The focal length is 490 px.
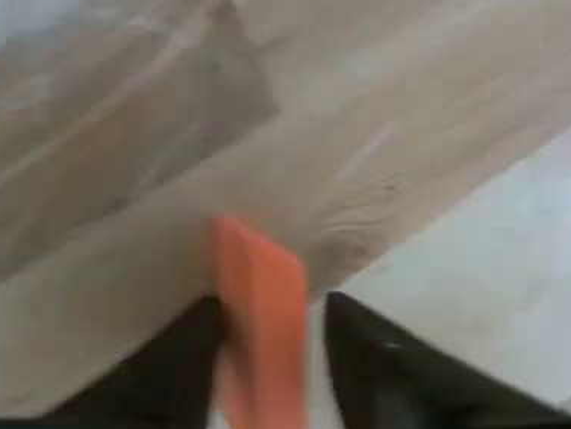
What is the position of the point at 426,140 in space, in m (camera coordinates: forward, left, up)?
(0.100, -0.027, 0.014)

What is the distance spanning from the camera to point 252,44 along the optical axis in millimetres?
81

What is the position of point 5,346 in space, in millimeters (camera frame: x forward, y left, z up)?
(75, 46, -22)

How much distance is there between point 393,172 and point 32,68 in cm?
6.6

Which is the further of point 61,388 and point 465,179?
point 465,179

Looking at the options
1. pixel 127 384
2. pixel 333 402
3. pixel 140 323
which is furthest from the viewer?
pixel 333 402

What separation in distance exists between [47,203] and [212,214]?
0.089ft

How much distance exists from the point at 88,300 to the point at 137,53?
0.041 meters

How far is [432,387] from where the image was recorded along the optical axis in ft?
0.219

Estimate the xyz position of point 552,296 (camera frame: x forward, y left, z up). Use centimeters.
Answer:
(12.6, -6.4, -2.0)

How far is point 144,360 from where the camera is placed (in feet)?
0.230

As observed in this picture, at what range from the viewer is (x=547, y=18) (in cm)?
10.6

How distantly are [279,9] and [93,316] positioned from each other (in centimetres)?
6.0

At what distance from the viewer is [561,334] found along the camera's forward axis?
0.131 metres

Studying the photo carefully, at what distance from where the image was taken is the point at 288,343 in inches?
3.28

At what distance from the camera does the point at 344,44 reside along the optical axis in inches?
3.45

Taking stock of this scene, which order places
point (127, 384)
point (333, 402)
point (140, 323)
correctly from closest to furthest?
1. point (127, 384)
2. point (140, 323)
3. point (333, 402)

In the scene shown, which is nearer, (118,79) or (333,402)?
(118,79)

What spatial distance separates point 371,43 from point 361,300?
5.0cm

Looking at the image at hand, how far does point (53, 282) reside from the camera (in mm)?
76

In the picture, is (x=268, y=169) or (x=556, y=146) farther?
(x=556, y=146)

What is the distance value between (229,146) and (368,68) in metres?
0.029

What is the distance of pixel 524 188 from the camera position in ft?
0.373
